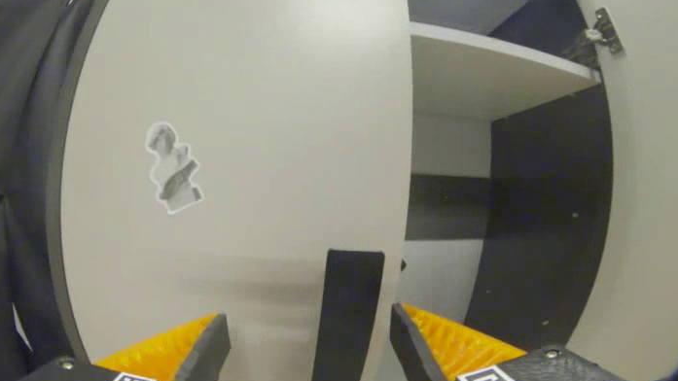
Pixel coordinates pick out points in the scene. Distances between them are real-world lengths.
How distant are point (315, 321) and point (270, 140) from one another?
0.448ft

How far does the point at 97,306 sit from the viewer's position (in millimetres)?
171

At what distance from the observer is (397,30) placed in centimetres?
19.2

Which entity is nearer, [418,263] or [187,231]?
[187,231]

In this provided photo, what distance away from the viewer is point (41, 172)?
21.98 inches

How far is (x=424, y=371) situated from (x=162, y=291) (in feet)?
0.564

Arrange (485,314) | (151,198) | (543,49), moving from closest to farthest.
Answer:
(151,198), (543,49), (485,314)

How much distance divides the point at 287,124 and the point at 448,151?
38.6 cm

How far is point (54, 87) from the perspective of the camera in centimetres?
57.7

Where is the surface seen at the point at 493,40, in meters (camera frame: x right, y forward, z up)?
(0.150, 0.233, 0.152)

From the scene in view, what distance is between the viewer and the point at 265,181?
0.183 metres

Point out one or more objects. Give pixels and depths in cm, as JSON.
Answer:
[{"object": "white shelf", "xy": [492, 71], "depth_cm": 28.1}, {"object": "black vertical handle", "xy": [345, 329], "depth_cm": 15.8}]

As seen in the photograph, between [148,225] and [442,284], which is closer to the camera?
[148,225]

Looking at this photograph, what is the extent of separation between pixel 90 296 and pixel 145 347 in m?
0.137

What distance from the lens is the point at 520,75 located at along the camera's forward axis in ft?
0.906

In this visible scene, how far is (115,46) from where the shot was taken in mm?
167

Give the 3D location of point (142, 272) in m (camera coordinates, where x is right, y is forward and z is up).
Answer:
(-0.131, 0.175, -0.068)

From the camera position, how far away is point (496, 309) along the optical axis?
0.441 m
